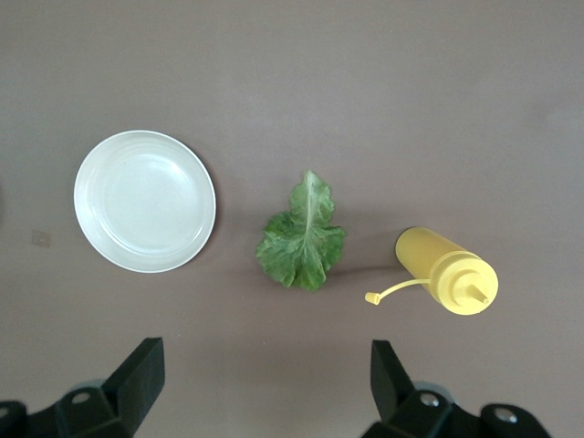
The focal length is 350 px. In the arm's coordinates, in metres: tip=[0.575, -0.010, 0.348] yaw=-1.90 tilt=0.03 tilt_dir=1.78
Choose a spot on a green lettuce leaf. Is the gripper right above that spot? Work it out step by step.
Green lettuce leaf: pixel (301, 246)
Going straight down, the gripper lands at: (290, 231)
Offset right in the image ≈ 0.016 m
Offset up in the image ≈ -0.022 m
Image right, in the arm's axes = (cos(yaw), sin(yaw)) = (cos(-1.90), sin(-1.90)) = (-0.323, -0.946)
Image up, in the arm's axes = (-sin(yaw), cos(yaw)) = (0.946, -0.323)
Move = offset right × image right + offset up × image up = 0.016 × (-0.323, -0.946) + (-0.022) × (0.946, -0.323) = (-0.026, -0.008) m
New position = tip + move = (0.575, -0.010) + (-0.026, -0.008) = (0.549, -0.018) m
Length of the move = √((-0.026)² + (-0.008)²) = 0.027 m
Lined up (within 0.02 m)? 0.027 ≥ 0.02, so no
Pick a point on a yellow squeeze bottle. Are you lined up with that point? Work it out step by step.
Yellow squeeze bottle: pixel (457, 277)
Going straight down, the gripper lands at: (290, 231)
Offset right in the image ≈ 0.169 m
Offset up in the image ≈ -0.022 m
Image right, in the arm's axes = (cos(yaw), sin(yaw)) = (cos(-1.90), sin(-1.90)) = (-0.323, -0.946)
Image up, in the arm's axes = (-sin(yaw), cos(yaw)) = (0.946, -0.323)
Move = offset right × image right + offset up × image up = 0.169 × (-0.323, -0.946) + (-0.022) × (0.946, -0.323) = (-0.075, -0.153) m
New position = tip + move = (0.575, -0.010) + (-0.075, -0.153) = (0.500, -0.163) m
Length of the move = √((-0.075)² + (-0.153)²) = 0.170 m
Lined up (within 0.02 m)? 0.170 ≥ 0.02, so no
